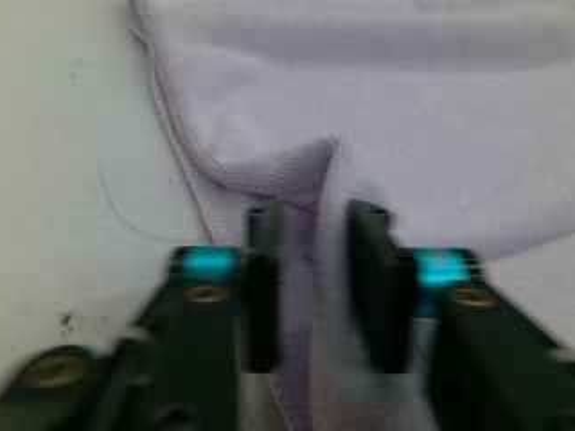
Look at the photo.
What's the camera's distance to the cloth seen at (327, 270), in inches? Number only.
3.8
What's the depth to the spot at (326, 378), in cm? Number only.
8.7
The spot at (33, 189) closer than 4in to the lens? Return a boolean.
False
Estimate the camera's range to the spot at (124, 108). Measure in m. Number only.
0.162
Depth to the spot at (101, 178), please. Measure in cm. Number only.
13.9
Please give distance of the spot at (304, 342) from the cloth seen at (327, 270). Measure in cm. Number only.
1.9
